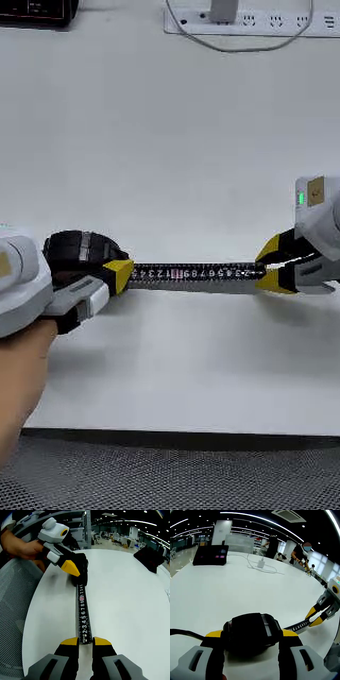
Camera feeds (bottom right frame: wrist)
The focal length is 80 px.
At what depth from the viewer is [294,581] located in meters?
0.53

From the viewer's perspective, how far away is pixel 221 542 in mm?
3608

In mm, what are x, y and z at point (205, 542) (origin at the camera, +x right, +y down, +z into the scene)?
(-3495, -3783, 3408)

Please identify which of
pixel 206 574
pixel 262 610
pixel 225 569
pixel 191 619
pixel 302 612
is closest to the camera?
pixel 191 619

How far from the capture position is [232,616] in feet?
0.58

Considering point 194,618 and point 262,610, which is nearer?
point 194,618

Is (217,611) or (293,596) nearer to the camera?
(217,611)

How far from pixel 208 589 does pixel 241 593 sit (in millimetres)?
119

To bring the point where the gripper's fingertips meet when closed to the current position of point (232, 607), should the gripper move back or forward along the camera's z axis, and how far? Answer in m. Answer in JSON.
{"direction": "forward", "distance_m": 0.082}

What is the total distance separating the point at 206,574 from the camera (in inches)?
11.52

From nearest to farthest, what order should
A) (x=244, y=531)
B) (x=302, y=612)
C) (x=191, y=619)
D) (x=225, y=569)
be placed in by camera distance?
(x=191, y=619), (x=302, y=612), (x=225, y=569), (x=244, y=531)

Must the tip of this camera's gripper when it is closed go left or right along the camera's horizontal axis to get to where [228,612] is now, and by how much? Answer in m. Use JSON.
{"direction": "left", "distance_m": 0.071}

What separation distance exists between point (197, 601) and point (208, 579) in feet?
0.42

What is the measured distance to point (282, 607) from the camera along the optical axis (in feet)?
0.81

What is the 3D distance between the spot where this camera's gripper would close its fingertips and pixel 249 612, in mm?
88

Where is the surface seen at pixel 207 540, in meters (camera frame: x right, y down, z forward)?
(-3.336, -3.870, 3.368)

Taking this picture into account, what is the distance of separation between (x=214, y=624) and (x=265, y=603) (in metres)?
0.17

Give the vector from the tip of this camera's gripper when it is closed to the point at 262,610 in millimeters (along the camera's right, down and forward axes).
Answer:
(19, -15, 102)

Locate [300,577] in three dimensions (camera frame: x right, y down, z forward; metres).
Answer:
(0.519, -0.201, 0.725)

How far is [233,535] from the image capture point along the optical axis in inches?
31.78

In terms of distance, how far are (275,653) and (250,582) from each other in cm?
27.6

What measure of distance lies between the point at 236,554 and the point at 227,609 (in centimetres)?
73.8

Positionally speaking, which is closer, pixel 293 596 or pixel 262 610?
pixel 262 610

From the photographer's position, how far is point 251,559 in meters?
0.67

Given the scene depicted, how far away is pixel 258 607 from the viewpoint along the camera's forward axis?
0.22 m

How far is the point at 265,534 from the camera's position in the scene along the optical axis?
4775 mm

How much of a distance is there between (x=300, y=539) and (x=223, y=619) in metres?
6.47
